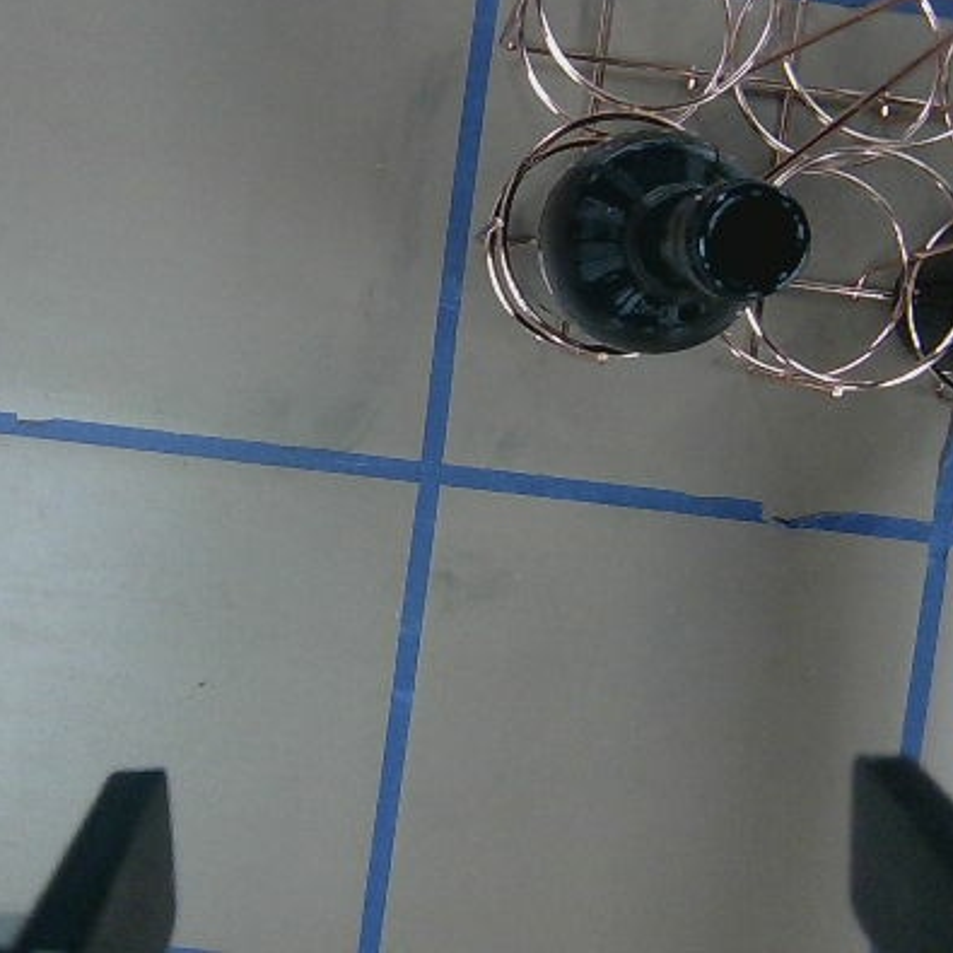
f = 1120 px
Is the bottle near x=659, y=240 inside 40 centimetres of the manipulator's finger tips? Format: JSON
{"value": true}
